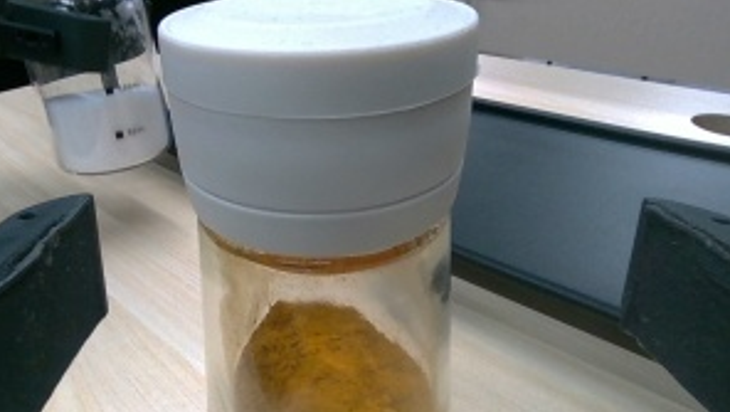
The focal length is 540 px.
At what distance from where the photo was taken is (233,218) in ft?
0.30

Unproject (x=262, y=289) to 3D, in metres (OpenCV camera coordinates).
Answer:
(-0.019, 0.016, 0.100)

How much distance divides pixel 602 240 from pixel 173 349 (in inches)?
8.13

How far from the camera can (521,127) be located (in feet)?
1.29

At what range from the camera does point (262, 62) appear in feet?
0.25

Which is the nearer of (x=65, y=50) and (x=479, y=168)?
(x=65, y=50)

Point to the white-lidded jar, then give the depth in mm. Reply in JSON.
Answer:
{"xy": [319, 114], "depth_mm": 79}

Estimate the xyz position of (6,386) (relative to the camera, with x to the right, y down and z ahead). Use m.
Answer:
(-0.044, 0.022, 0.062)

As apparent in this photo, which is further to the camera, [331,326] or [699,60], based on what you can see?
[699,60]

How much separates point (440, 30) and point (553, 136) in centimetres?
31.9

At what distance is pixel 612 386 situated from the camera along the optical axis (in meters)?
0.21

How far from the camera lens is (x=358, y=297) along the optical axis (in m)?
0.10

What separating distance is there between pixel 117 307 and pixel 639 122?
0.40 meters

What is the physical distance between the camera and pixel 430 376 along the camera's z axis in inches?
4.75

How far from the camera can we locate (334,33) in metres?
0.08

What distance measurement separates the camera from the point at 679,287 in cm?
8.4

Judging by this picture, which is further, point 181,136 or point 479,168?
point 479,168
